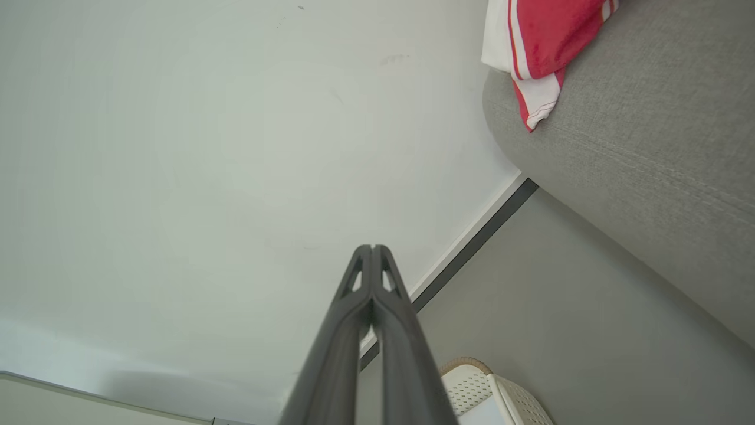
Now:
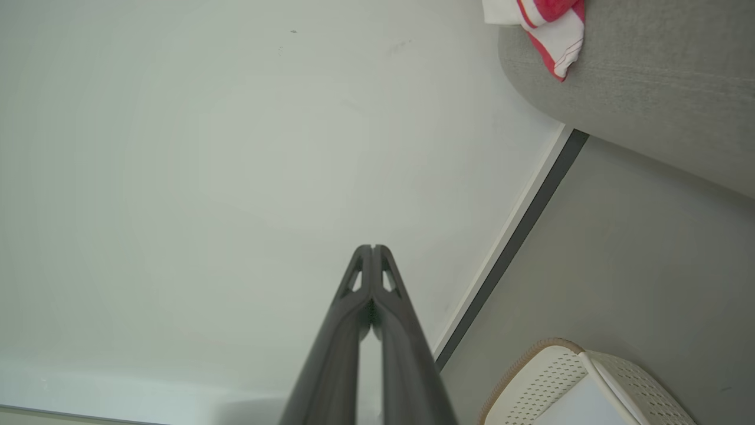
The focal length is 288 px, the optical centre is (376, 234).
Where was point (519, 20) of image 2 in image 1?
[510, 69]
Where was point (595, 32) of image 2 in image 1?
[567, 98]
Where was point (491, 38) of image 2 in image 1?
[477, 75]
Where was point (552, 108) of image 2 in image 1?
[516, 153]
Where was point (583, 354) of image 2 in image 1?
[491, 376]
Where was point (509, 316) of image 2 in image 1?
[434, 333]
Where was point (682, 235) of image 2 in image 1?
[592, 290]
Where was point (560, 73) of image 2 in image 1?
[531, 125]
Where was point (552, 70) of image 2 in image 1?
[525, 120]
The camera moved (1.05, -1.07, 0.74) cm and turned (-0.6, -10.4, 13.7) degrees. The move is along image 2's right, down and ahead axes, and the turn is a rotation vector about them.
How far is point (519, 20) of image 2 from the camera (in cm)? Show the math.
In image 1: (510, 69)
Lens distortion: too large to triangulate
Depth by eye ≈ 23.9 cm
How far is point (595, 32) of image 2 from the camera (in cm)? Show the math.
In image 1: (567, 98)
Lens distortion: too large to triangulate
Depth by eye ≈ 20.8 cm
